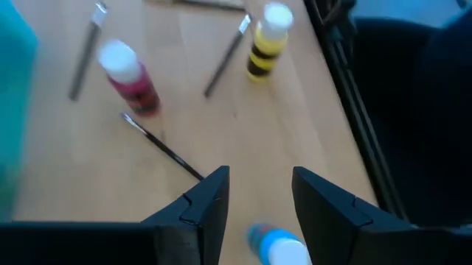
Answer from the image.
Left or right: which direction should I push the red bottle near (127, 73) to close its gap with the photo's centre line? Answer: right
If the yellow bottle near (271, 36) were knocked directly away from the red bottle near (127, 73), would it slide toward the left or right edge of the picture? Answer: right
